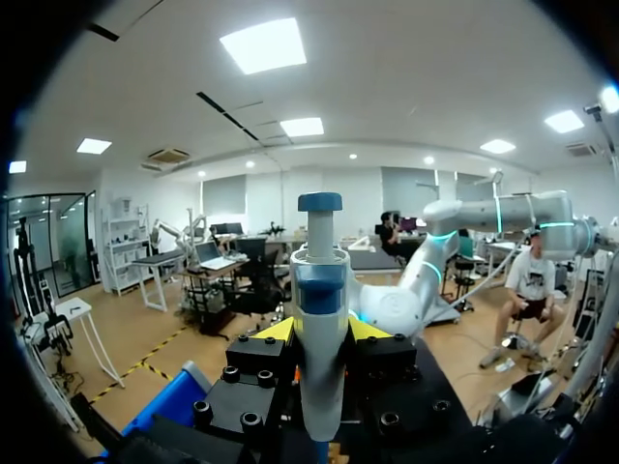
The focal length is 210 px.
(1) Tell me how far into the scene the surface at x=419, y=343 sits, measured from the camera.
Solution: 2.1 ft
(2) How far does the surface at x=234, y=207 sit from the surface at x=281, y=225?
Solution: 5.0 ft
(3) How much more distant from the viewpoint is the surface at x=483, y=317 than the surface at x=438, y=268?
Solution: 4.6 ft
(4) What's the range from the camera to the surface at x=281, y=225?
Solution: 17.8 ft
